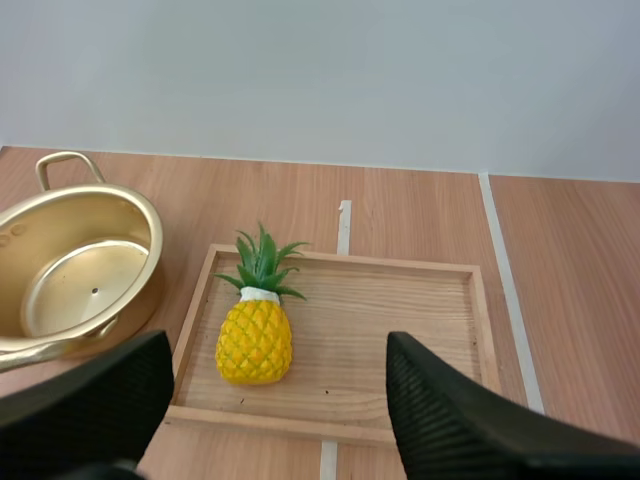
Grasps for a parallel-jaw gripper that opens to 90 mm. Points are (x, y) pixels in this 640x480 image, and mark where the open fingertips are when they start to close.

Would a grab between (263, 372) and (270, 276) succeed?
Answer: No

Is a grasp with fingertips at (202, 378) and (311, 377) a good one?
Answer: No

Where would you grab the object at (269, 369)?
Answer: [[208, 311], [310, 309]]

